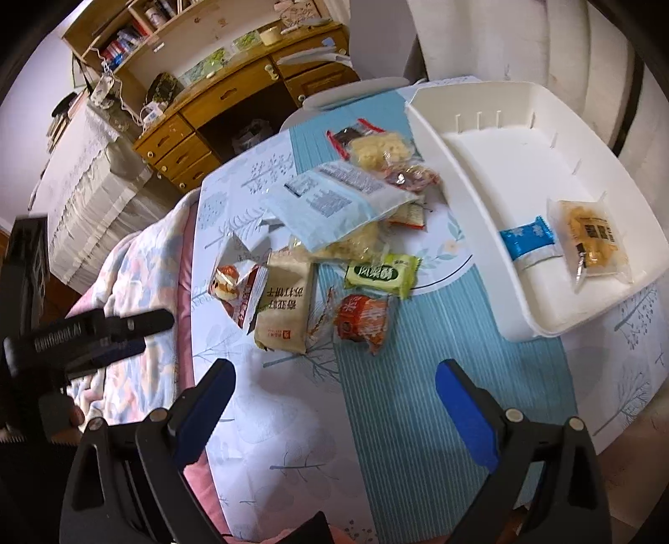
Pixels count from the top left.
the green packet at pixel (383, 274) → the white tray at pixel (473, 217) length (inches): 4.0
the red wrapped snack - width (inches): 1.9
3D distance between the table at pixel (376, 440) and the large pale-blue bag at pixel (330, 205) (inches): 9.1
